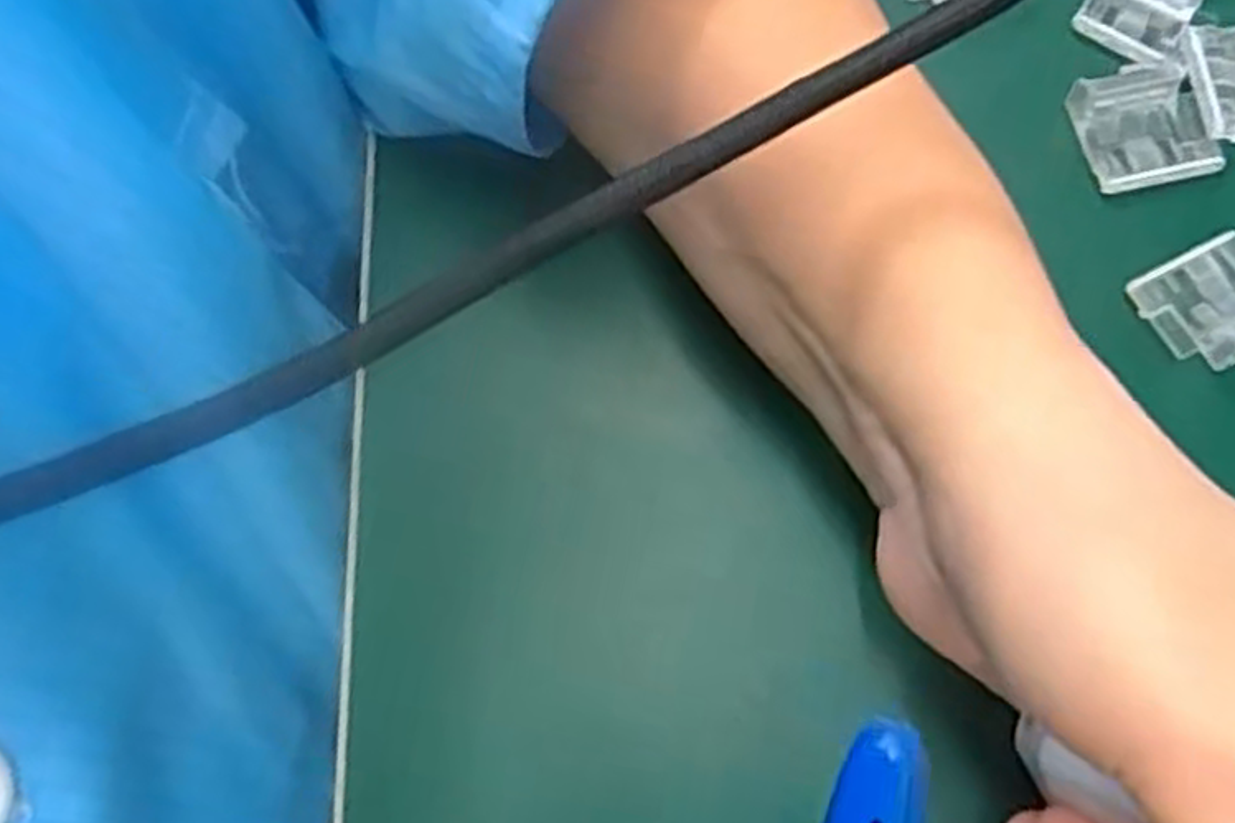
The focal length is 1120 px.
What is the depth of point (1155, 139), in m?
0.247
